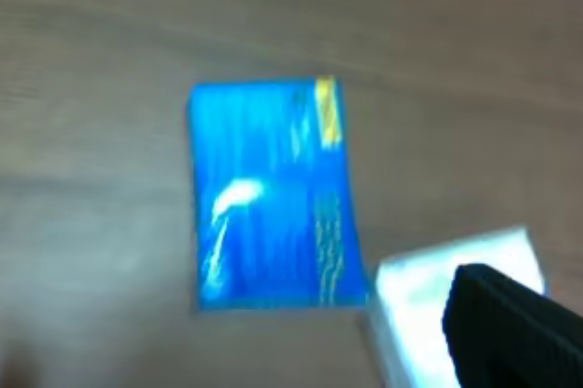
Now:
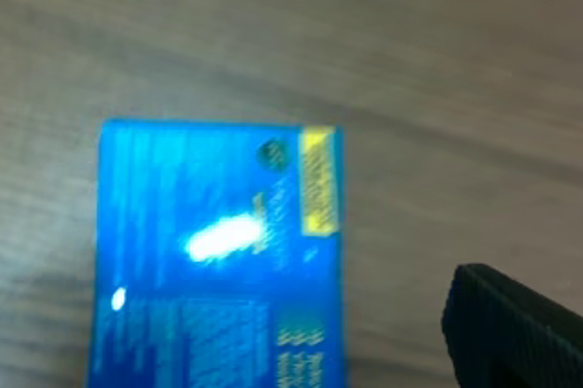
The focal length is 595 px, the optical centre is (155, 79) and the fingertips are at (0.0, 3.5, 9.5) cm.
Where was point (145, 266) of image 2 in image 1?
[227, 172]
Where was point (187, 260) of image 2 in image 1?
[253, 166]
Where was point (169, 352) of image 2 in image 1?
[248, 221]
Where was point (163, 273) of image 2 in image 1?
[239, 175]
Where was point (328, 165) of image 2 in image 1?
[333, 100]
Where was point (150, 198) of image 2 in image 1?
[227, 131]
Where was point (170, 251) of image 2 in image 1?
[242, 162]
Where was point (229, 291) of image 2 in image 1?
[282, 181]
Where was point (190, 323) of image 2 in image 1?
[259, 202]
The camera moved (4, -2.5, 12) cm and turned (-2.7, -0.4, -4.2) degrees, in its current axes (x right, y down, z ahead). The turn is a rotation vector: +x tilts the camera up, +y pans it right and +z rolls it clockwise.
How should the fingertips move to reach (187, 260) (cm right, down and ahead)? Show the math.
Same point in image 1: (253, 166)
Lens distortion: small
Without the rotation = (253, 166) rotated by (2.7, 0.4, 4.2) degrees = (251, 145)
Parallax in y = 145 - 260 = -115 px
Pixels from centre = 145 - 79 = 66 px
Depth = (focal length * move down - pixels from centre * move ahead) / parallax = (595 * (-2.5) - 66 * 12) / (-115) = (-1487.5 - 792) / (-115) = -2279.5 / (-115) = 19.8 cm
Right of the camera = (x - centre x) * depth / focal length = (187 - 155) * 19.8 / 595 = 1.1 cm
Down from the camera = (y - centre y) * depth / focal length = (260 - 79) * 19.8 / 595 = 6.0 cm
Offset = (right, down, depth) - fingertips = (1.1, 6.0, 19.8) - (0.0, 3.5, 9.5) = (1.1, 2.5, 10.3) cm
Would the fingertips close on that exact spot? no
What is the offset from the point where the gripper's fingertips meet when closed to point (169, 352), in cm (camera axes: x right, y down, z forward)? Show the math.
Same point in image 1: (248, 221)
Lens distortion: small
Without the rotation = (248, 221) rotated by (2.7, 0.4, 4.2) degrees = (242, 198)
Parallax in y = 198 - 352 = -154 px
Pixels from centre = 198 - 79 = 119 px
Depth = (focal length * move down - pixels from centre * move ahead) / parallax = (595 * (-2.5) - 119 * 12) / (-154) = (-1487.5 - 1428) / (-154) = -2915.5 / (-154) = 18.9 cm
Right of the camera = (x - centre x) * depth / focal length = (169 - 155) * 18.9 / 595 = 0.4 cm
Down from the camera = (y - centre y) * depth / focal length = (352 - 79) * 18.9 / 595 = 8.7 cm
Offset = (right, down, depth) - fingertips = (0.4, 8.7, 18.9) - (0.0, 3.5, 9.5) = (0.4, 5.2, 9.4) cm
Would the fingertips close on that exact spot? no
